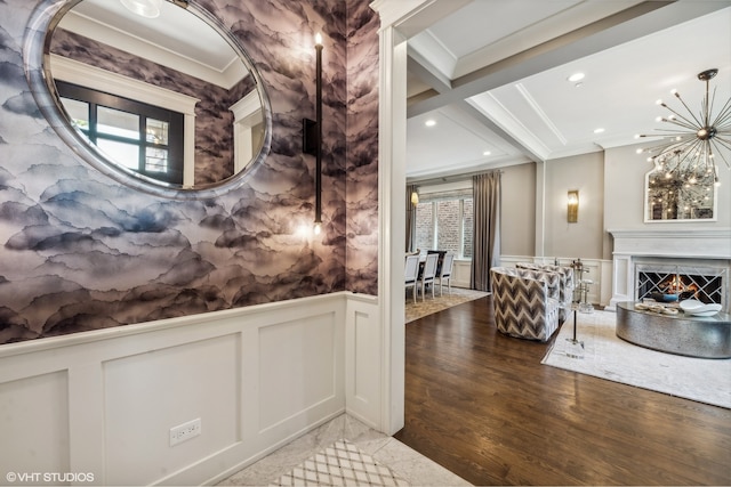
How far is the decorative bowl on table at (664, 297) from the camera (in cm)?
370.5
